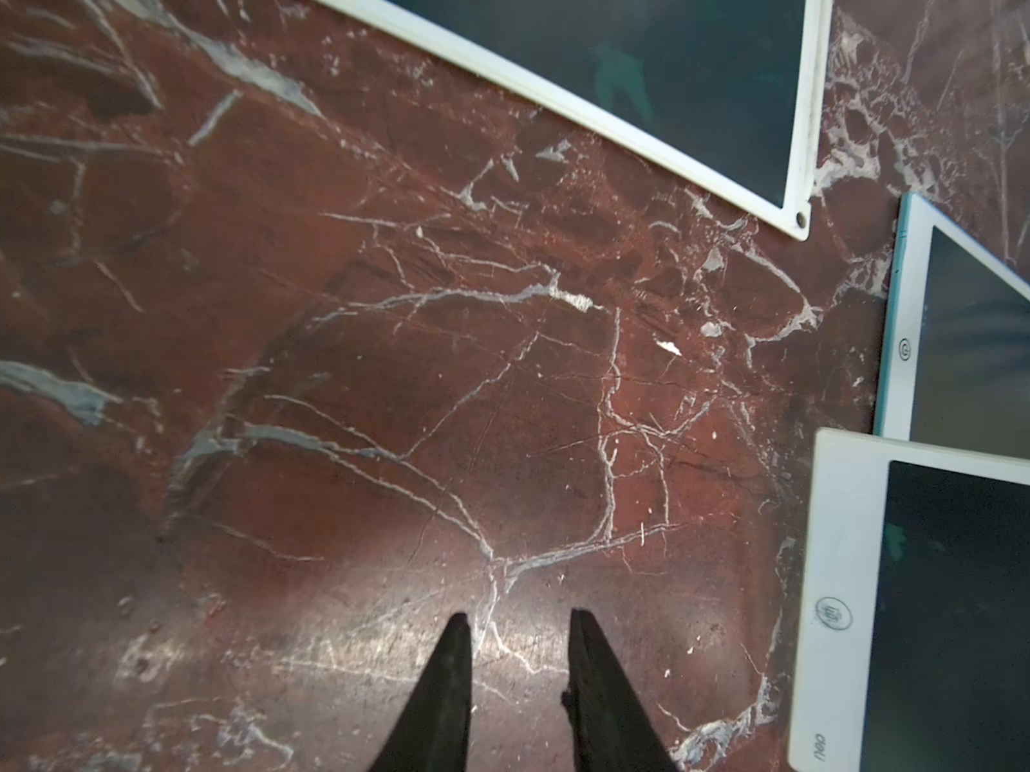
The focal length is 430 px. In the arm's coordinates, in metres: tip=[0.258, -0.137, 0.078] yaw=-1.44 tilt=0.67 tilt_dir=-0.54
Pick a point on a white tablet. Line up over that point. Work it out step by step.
White tablet: pixel (960, 523)
Spot straight below the gripper: (439, 543)
Error right in the image ≈ 0.175 m
Error up in the image ≈ 0.003 m
Image right, in the arm's axes = (cos(yaw), sin(yaw)) = (cos(-1.44), sin(-1.44)) = (0.130, -0.991)
Image up, in the arm's axes = (-sin(yaw), cos(yaw)) = (0.991, 0.130)
Move = error right · image right + error up · image up = 0.175 · (0.130, -0.991) + 0.003 · (0.991, 0.130) = (0.026, -0.173) m
Goal = tip + move = (0.258, -0.137) + (0.026, -0.173) = (0.284, -0.310) m
Length of the move = √(0.026² + (-0.173)²) = 0.175 m
Already lined up (within 0.02 m)? 0.175 ≥ 0.02, so no
